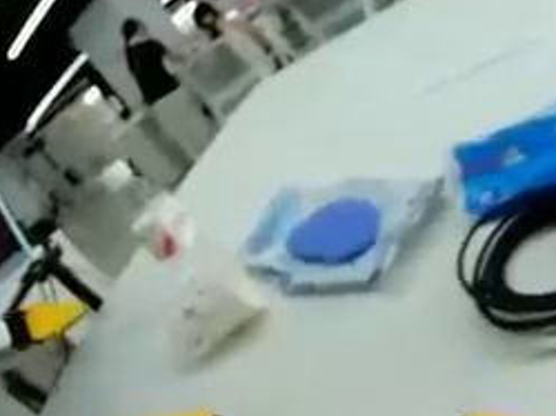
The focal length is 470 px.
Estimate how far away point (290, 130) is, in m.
0.796
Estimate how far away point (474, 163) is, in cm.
35.6
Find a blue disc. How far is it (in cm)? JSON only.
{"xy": [336, 234], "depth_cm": 42.5}
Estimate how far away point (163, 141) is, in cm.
407.2
